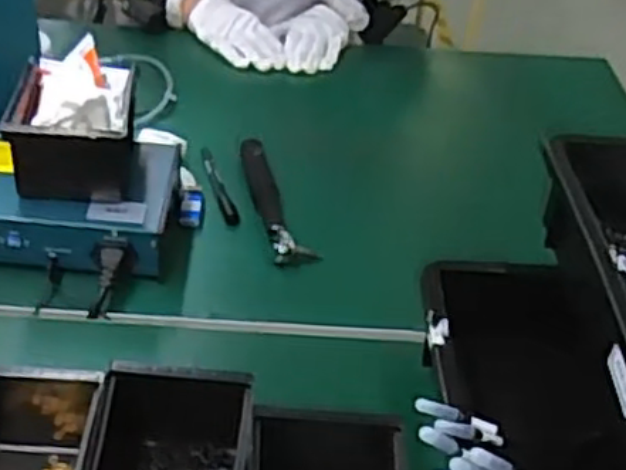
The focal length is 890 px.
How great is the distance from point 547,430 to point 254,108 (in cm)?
58.2

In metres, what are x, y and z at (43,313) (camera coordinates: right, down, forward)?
(-0.234, 0.067, 0.758)

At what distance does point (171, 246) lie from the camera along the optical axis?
0.85m

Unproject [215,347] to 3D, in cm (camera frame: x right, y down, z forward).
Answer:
(-8.2, 9.4, 73.2)

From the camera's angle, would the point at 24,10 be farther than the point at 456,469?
Yes

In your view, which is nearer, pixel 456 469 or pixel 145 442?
pixel 456 469

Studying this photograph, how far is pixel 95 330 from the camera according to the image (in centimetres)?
75.1

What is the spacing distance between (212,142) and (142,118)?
0.09 m

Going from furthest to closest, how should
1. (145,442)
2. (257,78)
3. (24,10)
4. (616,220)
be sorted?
(257,78) > (24,10) > (616,220) > (145,442)

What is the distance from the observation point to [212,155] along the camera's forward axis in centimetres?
97.6

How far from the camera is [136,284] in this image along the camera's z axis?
0.80 metres

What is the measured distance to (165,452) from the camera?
637 mm

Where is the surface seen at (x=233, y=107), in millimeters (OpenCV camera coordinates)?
(-96, -150, 1081)

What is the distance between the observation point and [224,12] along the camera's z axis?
3.939 feet

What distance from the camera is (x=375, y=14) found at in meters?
1.26

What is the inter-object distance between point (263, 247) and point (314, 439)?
27.5 centimetres

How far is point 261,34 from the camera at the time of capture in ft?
3.88

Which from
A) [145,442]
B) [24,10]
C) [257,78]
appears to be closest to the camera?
[145,442]

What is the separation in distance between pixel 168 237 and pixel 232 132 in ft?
0.72

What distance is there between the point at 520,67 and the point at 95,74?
676 millimetres

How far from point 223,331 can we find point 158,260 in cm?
9.8

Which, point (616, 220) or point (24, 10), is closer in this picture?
point (616, 220)

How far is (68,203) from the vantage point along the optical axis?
790mm
